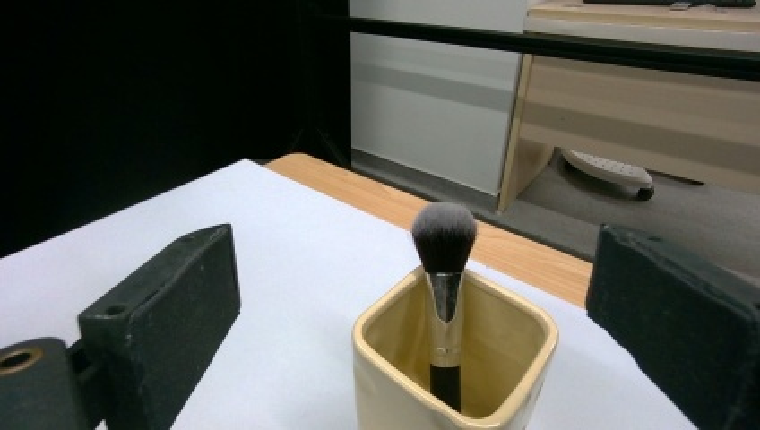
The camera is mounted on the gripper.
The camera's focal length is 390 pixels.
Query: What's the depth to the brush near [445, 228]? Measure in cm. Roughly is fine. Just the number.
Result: 20
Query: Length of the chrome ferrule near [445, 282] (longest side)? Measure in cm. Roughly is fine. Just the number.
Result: 5
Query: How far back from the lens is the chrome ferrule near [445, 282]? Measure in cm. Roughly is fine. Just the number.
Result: 20
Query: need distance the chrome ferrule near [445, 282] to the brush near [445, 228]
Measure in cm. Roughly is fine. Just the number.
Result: 3
